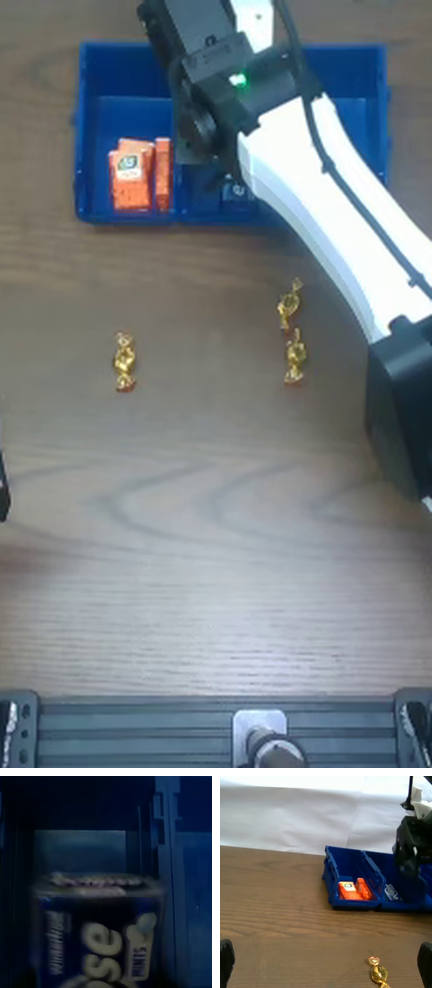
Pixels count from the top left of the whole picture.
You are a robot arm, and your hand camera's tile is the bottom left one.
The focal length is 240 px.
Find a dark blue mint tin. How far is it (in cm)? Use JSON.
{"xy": [97, 948], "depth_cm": 8.2}
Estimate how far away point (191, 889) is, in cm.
20.8
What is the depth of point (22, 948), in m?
0.17
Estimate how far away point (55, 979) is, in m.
0.08
